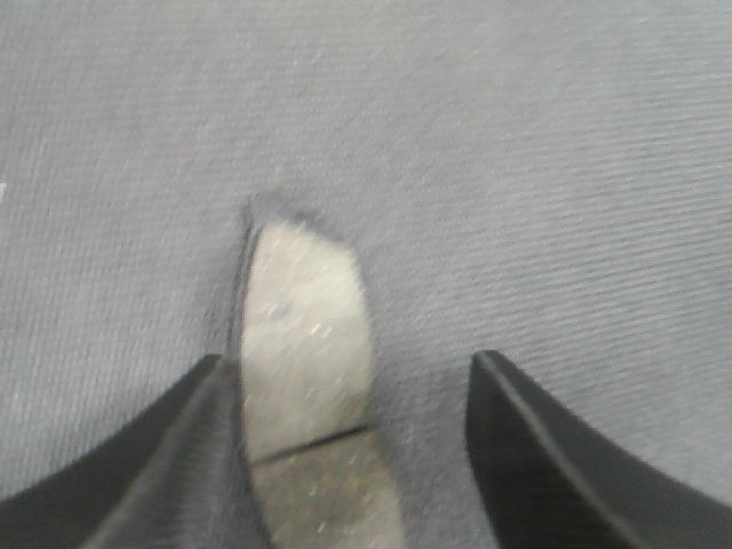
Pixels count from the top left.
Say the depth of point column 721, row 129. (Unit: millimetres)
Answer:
202mm
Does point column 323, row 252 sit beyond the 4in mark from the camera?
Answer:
yes
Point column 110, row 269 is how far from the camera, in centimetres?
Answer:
14.3cm
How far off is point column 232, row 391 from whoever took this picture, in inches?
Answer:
5.1in
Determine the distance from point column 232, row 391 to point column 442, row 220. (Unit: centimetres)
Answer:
8.0cm
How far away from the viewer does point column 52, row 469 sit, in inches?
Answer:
5.4in
